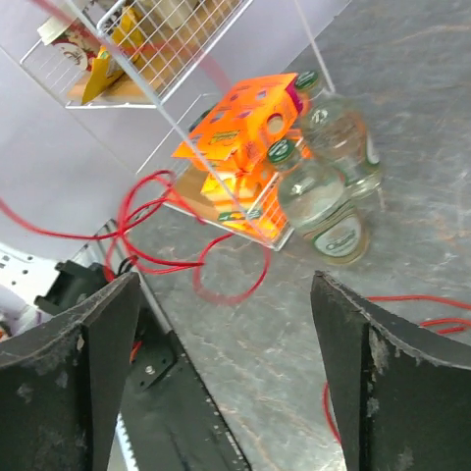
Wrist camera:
To place the bottle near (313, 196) at the horizontal centre of the image, should we move it left or right?
Answer:
left
Estimate the width of the bottle: is it above 5 cm?
Answer:
yes
If the robot picked up the orange carton near (258, 110) and carried it over to the bottle, would it move up or down in the image?
Answer:
down
